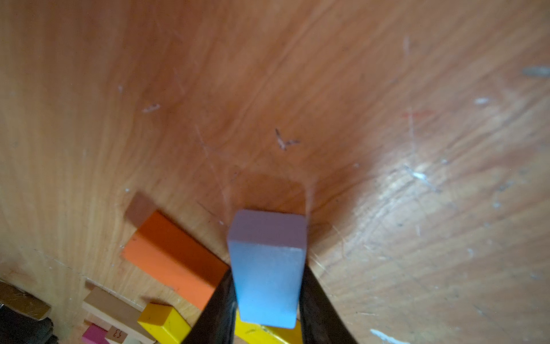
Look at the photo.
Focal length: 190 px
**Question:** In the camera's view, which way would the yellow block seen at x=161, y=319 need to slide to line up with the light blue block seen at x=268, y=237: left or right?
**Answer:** Right.

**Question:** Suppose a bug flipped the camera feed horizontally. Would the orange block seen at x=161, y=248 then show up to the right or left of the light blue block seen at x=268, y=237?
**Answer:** Right.

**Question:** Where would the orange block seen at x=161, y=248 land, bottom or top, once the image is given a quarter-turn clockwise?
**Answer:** Top.

